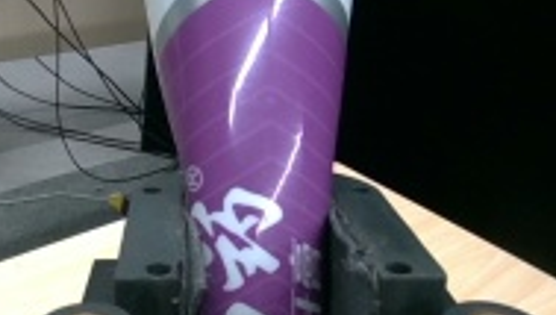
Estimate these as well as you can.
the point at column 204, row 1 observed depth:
9.1 cm
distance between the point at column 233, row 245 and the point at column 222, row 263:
0.3 cm
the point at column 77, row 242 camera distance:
43.3 cm
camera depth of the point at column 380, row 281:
7.5 cm
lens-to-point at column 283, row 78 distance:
9.1 cm
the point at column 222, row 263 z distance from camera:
8.8 cm
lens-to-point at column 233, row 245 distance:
8.8 cm
